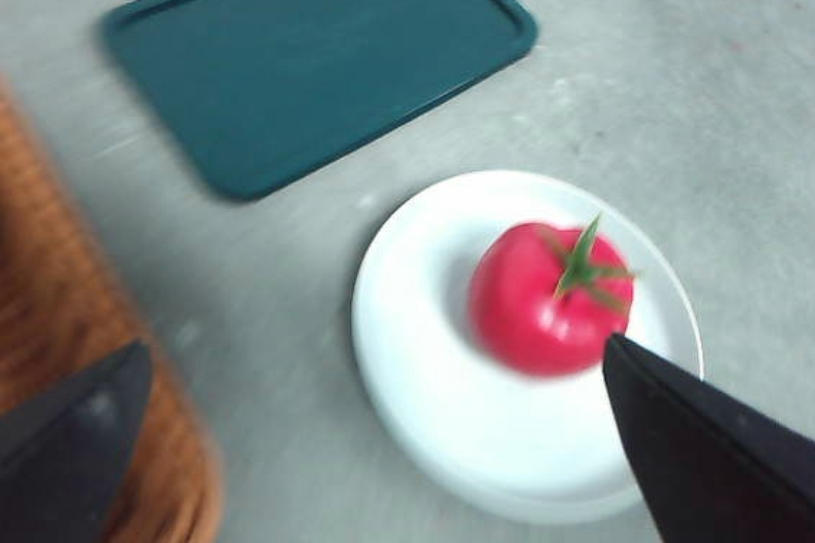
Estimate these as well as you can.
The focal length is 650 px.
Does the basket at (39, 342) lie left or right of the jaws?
Left

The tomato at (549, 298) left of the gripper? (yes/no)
No

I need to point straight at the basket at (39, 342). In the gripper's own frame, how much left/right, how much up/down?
Left by 16.2 cm, down by 10.1 cm

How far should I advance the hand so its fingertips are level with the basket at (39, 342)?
About 16.2 cm

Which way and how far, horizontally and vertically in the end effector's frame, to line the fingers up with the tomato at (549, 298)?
Right by 7.6 cm, down by 7.7 cm

